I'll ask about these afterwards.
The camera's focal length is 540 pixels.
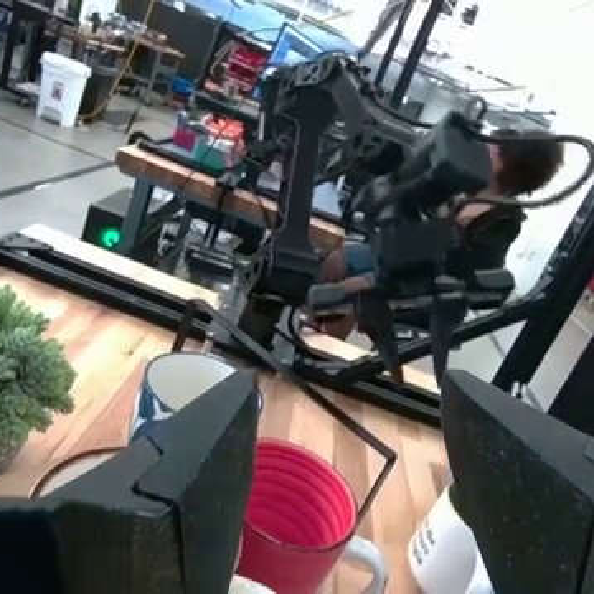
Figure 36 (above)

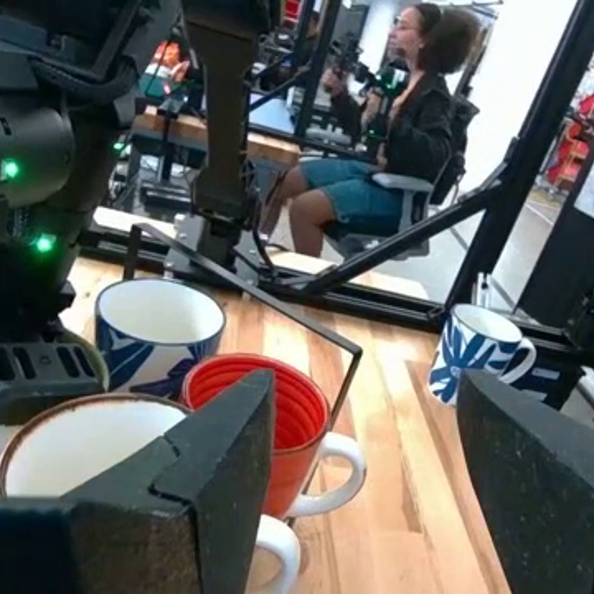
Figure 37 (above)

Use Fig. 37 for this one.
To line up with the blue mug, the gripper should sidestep left.
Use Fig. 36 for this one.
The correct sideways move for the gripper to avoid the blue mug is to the right.
